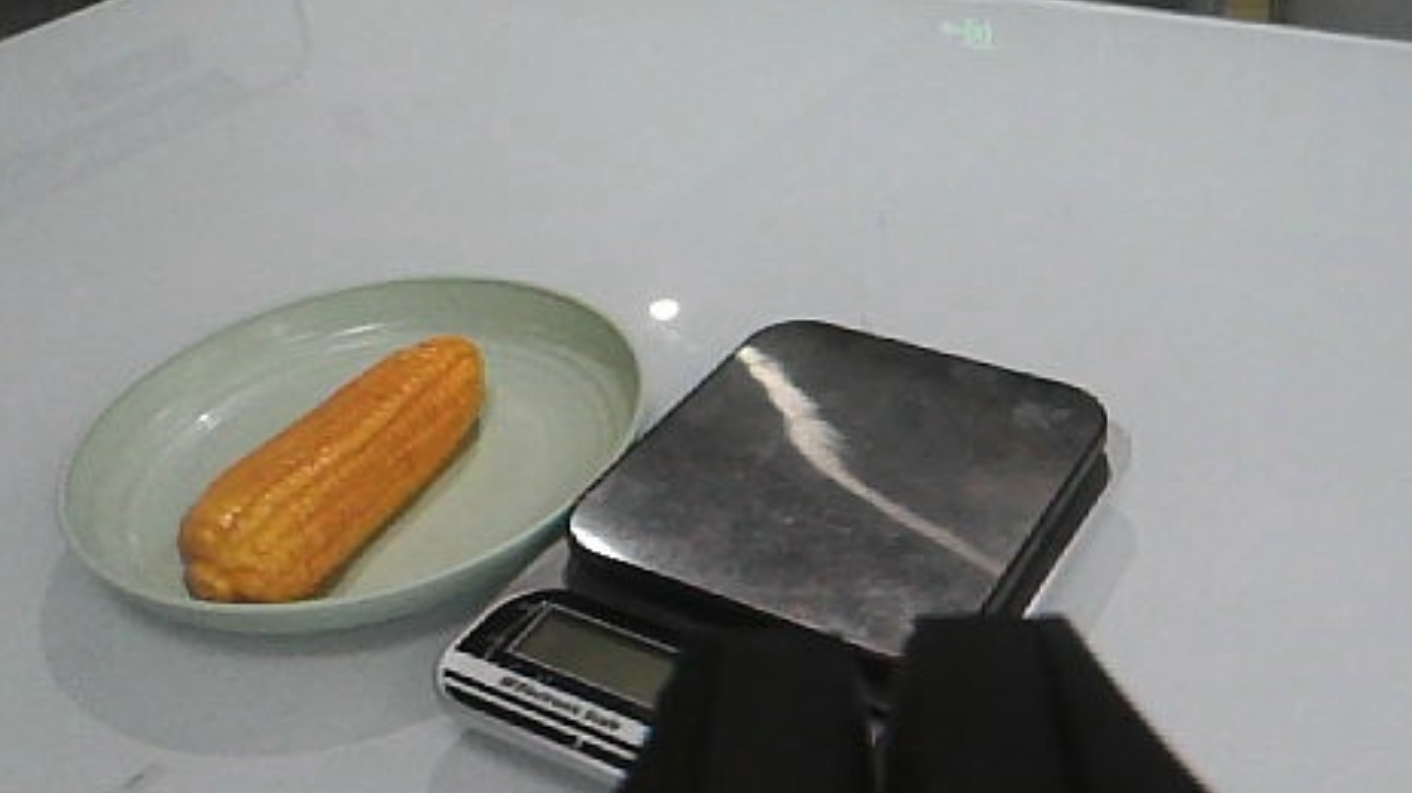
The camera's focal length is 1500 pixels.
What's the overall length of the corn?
13.0 cm or so.
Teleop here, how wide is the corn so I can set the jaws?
Maybe 4.4 cm.
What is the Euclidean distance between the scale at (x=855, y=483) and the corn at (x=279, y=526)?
Around 17.8 cm.
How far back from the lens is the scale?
Around 46.9 cm.
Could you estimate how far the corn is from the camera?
About 46.4 cm from the camera.
